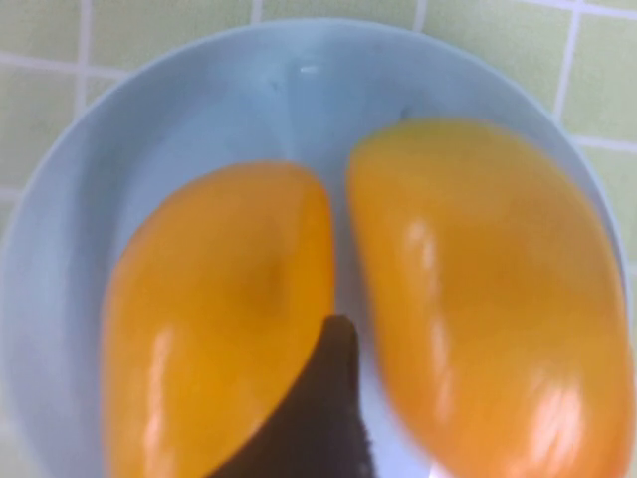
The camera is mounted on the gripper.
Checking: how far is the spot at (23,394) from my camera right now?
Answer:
19.4 centimeters
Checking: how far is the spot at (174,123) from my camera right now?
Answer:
18.8 centimeters
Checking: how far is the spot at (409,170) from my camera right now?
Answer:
15.5 centimeters
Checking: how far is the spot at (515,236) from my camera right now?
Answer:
14.6 centimeters
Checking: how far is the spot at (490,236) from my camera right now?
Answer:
14.6 centimeters
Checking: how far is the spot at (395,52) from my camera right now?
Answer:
18.3 centimeters
